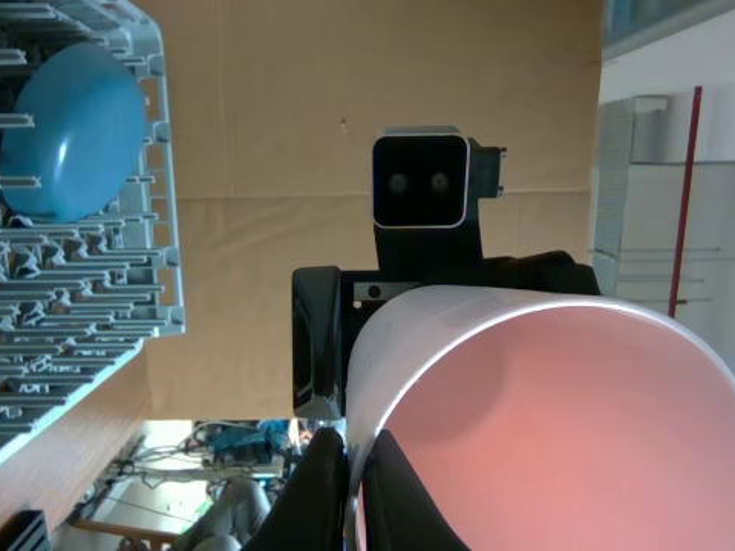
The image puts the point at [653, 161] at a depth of 288.4 centimeters.
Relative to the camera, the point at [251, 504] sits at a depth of 186.0 centimeters.
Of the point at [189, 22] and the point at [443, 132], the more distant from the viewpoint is the point at [189, 22].
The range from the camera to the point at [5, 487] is 51.0 centimeters.
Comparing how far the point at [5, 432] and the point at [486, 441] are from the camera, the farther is the point at [5, 432].
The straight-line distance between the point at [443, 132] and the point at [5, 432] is 49.2 centimeters.
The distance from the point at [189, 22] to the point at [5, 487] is 67.5 centimeters.
